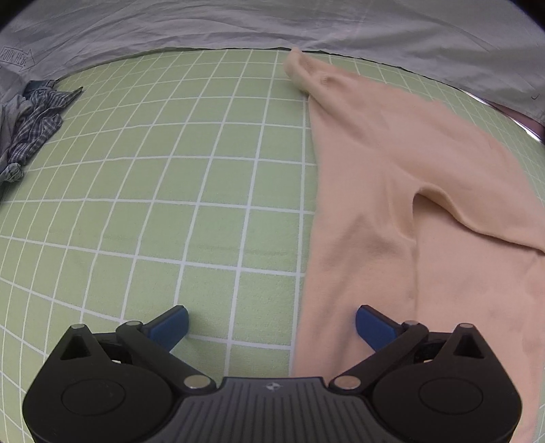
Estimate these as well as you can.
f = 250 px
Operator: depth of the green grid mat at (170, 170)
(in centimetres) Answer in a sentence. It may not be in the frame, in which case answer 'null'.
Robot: I'd say 20 cm.
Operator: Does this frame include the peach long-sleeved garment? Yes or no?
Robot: yes
